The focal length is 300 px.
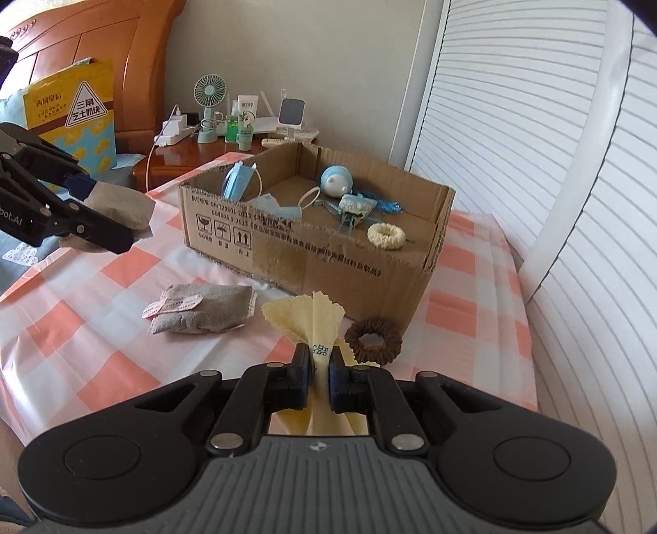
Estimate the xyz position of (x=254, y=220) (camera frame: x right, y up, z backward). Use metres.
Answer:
(-0.055, 0.054, -0.257)

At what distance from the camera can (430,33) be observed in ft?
2.308

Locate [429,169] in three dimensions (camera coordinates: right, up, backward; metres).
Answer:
(0.336, 0.348, -0.842)

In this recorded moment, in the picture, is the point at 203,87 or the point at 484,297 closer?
the point at 484,297

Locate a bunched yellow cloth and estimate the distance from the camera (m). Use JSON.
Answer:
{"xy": [316, 324], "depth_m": 0.148}

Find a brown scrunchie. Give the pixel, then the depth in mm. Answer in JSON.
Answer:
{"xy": [373, 341], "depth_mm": 254}

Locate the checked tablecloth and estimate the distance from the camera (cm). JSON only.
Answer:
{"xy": [82, 328], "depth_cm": 22.2}

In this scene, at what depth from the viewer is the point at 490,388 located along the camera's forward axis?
22.7 centimetres

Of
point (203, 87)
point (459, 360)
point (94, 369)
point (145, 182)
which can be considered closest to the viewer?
point (94, 369)

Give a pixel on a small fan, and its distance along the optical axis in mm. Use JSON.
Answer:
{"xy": [209, 107], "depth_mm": 742}

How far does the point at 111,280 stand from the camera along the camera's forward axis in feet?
0.899

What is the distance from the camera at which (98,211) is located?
0.151 metres

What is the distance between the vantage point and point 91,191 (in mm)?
169

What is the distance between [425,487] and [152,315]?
0.260 metres

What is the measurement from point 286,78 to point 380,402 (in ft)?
3.474

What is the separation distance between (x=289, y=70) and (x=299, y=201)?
726 millimetres

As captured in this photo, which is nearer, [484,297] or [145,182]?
[484,297]

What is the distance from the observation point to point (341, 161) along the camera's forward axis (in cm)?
44.5

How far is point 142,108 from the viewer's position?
0.690 meters

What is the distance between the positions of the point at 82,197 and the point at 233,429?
8.30 inches

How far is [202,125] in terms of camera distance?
767 millimetres
